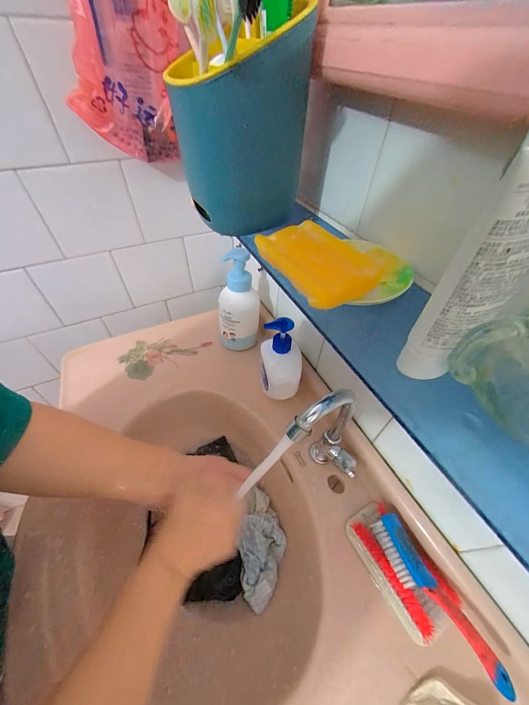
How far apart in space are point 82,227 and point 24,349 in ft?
0.994

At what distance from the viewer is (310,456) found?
17.06 inches

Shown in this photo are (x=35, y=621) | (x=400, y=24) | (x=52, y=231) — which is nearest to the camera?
(x=400, y=24)

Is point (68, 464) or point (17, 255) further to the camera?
point (17, 255)

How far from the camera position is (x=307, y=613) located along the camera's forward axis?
0.331 m

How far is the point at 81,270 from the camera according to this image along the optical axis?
1.780 feet

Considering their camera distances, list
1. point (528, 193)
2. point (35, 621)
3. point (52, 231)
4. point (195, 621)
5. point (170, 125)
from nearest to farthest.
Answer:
point (528, 193) → point (35, 621) → point (195, 621) → point (170, 125) → point (52, 231)

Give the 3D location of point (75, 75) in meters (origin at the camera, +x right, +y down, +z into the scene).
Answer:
(-0.242, -0.355, 0.345)

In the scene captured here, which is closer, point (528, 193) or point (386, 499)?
point (528, 193)

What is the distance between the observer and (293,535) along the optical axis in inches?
16.53

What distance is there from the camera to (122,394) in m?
0.491

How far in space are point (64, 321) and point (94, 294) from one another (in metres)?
0.091

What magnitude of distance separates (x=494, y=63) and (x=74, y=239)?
0.597 m

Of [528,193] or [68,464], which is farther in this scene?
[68,464]

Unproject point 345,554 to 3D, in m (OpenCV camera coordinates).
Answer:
(0.107, 0.266, 0.355)

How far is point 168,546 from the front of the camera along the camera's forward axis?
0.919 ft

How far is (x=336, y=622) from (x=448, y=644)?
4.86 inches

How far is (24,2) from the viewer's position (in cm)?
30.3

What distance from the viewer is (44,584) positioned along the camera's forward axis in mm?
312

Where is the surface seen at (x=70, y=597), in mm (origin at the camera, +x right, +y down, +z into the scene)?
(-222, 281, 309)

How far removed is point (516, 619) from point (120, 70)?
810 millimetres

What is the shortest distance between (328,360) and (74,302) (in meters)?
0.547

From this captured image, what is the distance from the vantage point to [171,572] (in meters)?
0.272
